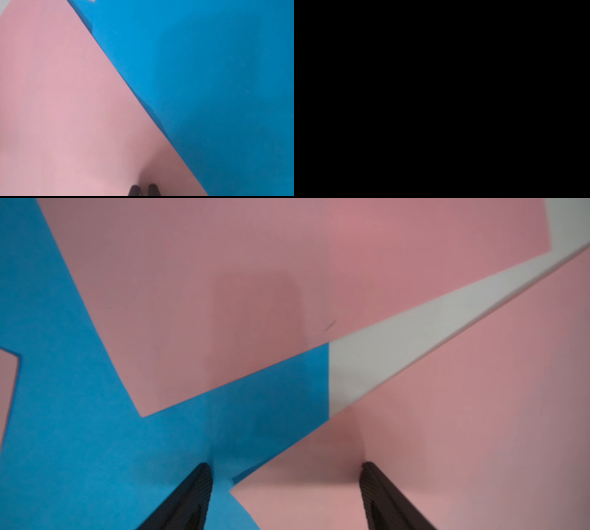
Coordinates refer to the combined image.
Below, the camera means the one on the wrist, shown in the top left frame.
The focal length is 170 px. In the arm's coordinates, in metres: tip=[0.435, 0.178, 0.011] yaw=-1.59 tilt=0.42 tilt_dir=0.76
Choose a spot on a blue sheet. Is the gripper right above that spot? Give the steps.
Blue sheet: at (248, 65)
Where the gripper would land: (151, 175)
Gap right in the picture ≈ 0.047 m
Gap up in the picture ≈ 0.064 m
Picture right, in the arm's axes = (cos(yaw), sin(yaw)) = (cos(-1.59), sin(-1.59)) = (-0.019, -1.000)
Picture up, in the arm's axes = (-sin(yaw), cos(yaw)) = (1.000, -0.019)
Move = gap right × picture right + gap up × picture up = 0.047 × (-0.019, -1.000) + 0.064 × (1.000, -0.019) = (0.063, -0.048) m
Target = tip + move = (0.435, 0.178) + (0.063, -0.048) = (0.498, 0.130) m
Length of the move = √(0.063² + (-0.048)²) = 0.079 m
Lined up (within 0.02 m)? 0.079 ≥ 0.02, so no
